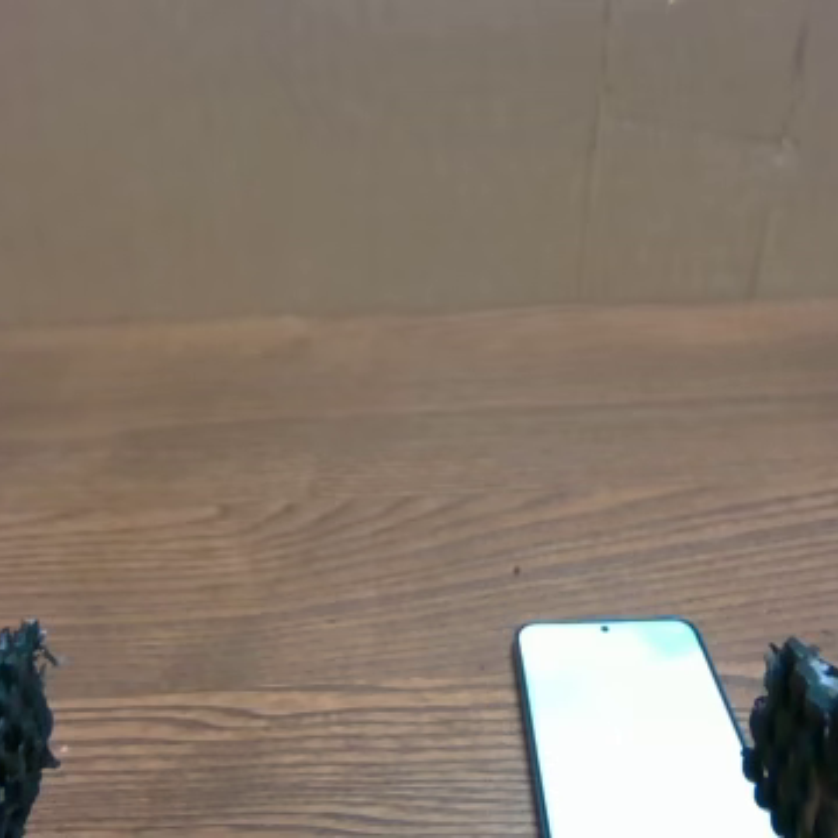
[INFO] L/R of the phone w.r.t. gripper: right
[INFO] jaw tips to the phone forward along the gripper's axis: 5 inches
